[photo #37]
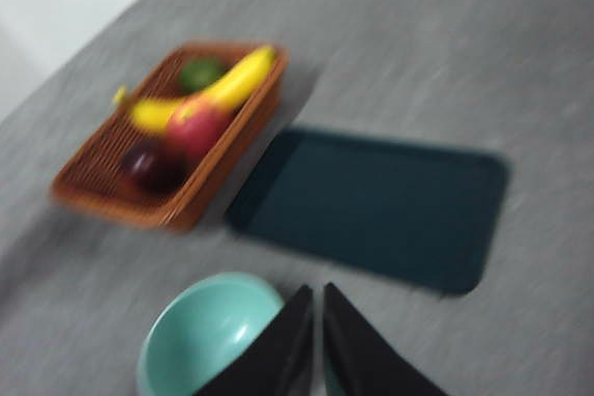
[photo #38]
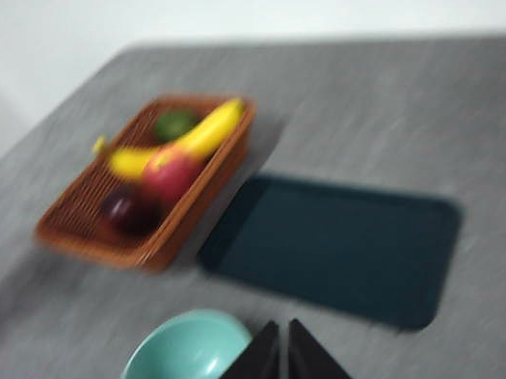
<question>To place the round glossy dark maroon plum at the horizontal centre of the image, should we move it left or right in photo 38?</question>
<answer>Right</answer>
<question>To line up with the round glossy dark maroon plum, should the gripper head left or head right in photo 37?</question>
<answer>Left</answer>
